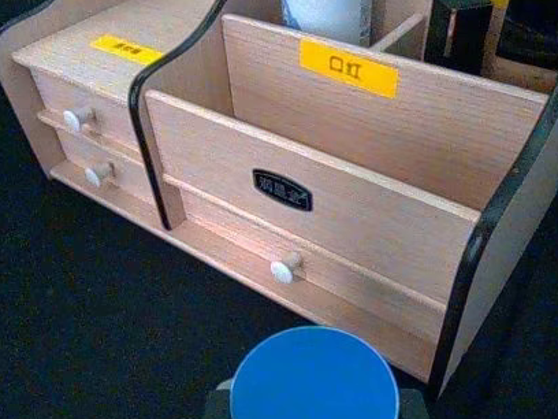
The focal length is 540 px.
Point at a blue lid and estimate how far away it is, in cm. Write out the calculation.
Location: (315, 393)
Opposite edges: (231, 403), (398, 403)
Span in pixels = 398 − 231 = 167 px
Physical span ≈ 4.6 cm
Distance = focal length × physical span / span in pixels = 540 × 4.6 / 167 = 14.9 cm
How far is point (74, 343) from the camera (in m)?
0.257
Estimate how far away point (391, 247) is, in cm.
20.5
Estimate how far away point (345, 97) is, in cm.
24.8
